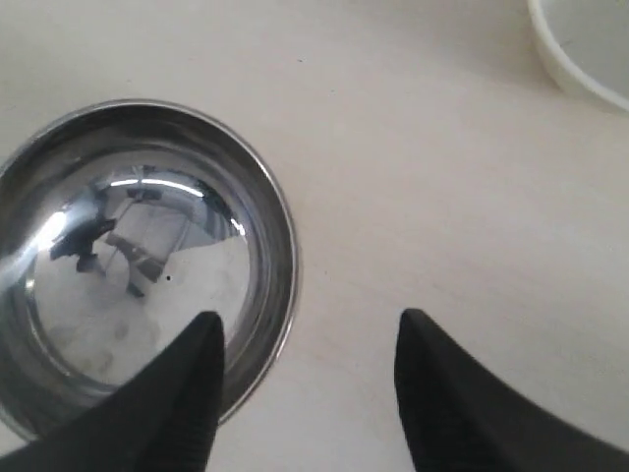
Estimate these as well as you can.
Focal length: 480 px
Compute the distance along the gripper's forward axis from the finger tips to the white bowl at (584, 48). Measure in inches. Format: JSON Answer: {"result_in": 6.0}
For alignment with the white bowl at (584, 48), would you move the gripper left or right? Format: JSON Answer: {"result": "right"}
